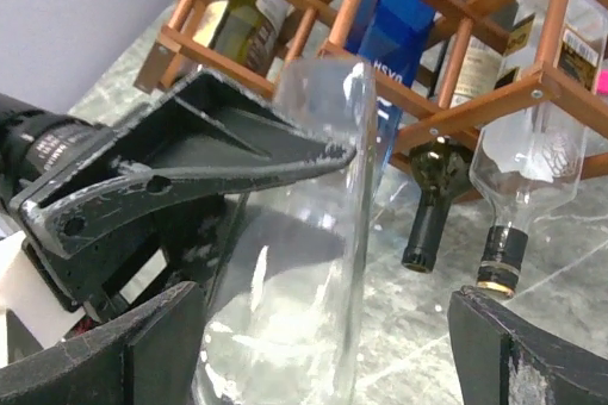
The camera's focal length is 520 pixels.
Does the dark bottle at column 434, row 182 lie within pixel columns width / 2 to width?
yes

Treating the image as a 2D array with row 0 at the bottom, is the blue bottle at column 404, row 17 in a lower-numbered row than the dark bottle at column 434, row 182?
no

